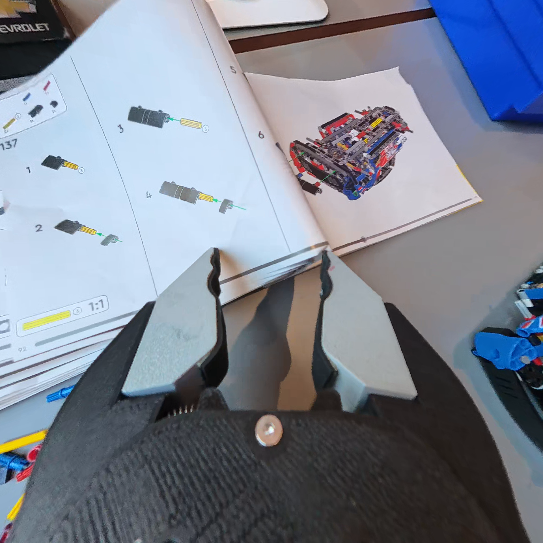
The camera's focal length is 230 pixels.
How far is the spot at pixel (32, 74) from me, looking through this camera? 7.6 in
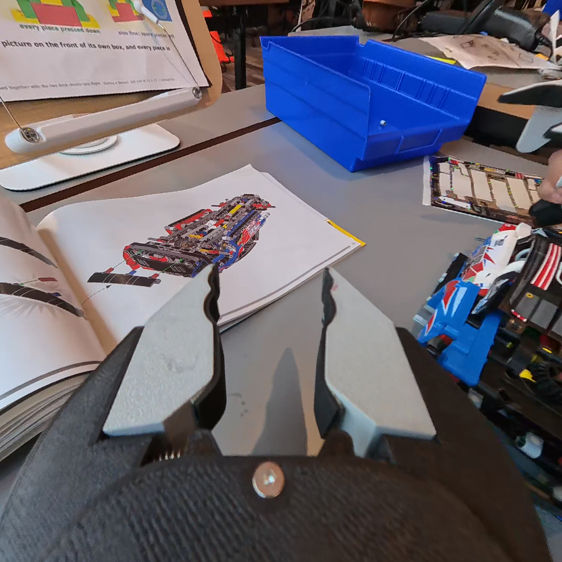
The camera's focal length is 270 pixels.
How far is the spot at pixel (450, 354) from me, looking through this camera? 5.9 in
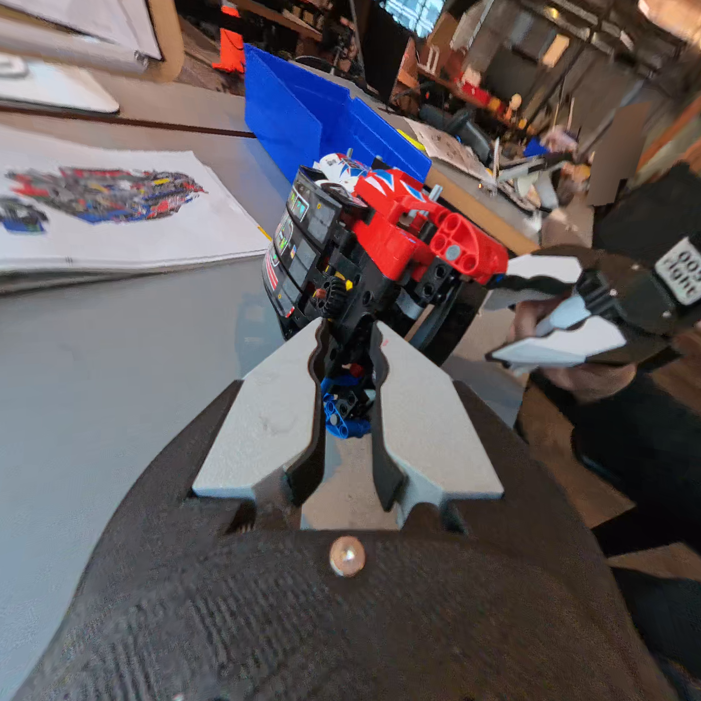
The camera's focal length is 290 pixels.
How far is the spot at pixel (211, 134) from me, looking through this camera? 17.7 in
